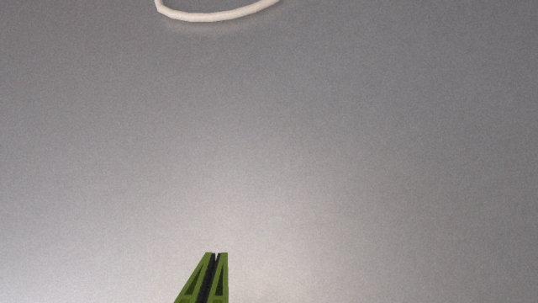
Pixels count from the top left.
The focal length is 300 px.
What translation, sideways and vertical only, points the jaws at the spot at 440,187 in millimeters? Right 118mm, then up 17mm
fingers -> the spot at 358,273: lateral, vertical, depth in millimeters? Right 68mm, then down 20mm, then forward 22mm
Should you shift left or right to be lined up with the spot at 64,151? Left
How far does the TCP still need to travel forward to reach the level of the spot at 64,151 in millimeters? Approximately 55mm
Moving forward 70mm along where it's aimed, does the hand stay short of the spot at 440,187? No
